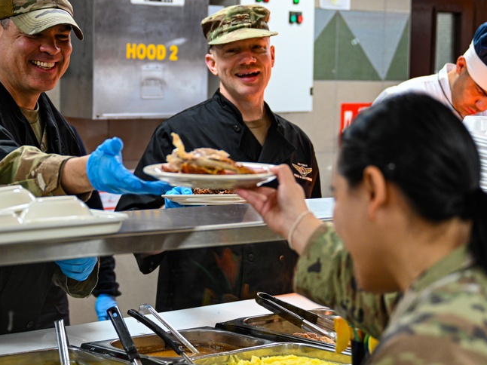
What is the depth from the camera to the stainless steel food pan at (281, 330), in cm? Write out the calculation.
Edges: (216, 323), (333, 348)
Physical size across the line of sight ≈ 34.2 cm
Size in the image = √((333 - 216)² + (348 - 323)²) = 120 px
Focal length ≈ 880 px
Distance = focal length × physical size / size in the image = 880 × 34.2 / 120 = 250.8 cm
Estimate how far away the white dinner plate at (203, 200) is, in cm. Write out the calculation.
Edges: (164, 199), (243, 199)
Physical size across the line of sight ≈ 20.8 cm
Size in the image = 243 - 164 = 79 px
Distance = focal length × physical size / size in the image = 880 × 20.8 / 79 = 231.7 cm
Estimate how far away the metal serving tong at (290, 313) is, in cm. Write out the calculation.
Edges: (255, 299), (334, 331)
Physical size across the line of sight ≈ 25.2 cm
Size in the image = √((334 - 255)² + (331 - 299)²) = 85 px
Distance = focal length × physical size / size in the image = 880 × 25.2 / 85 = 260.9 cm
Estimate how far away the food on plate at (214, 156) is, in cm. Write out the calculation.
Edges: (171, 152), (254, 173)
Physical size across the line of sight ≈ 17.1 cm
Size in the image = √((254 - 171)² + (173 - 152)²) = 86 px
Distance = focal length × physical size / size in the image = 880 × 17.1 / 86 = 175.0 cm
